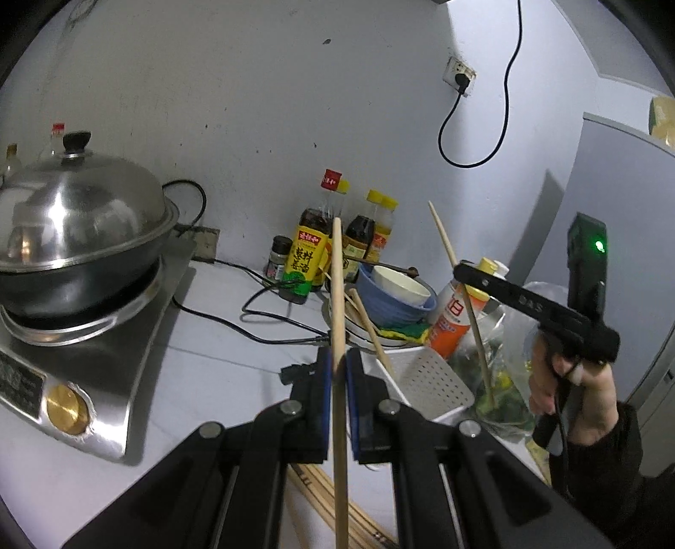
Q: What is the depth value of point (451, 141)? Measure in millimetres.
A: 565 mm
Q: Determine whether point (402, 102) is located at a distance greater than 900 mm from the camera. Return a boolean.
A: False
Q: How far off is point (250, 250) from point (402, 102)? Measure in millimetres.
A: 488 mm
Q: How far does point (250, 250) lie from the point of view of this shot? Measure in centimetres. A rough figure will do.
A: 57 cm
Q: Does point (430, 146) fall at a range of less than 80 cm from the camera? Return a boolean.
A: True
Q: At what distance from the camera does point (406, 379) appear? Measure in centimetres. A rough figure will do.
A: 33 cm
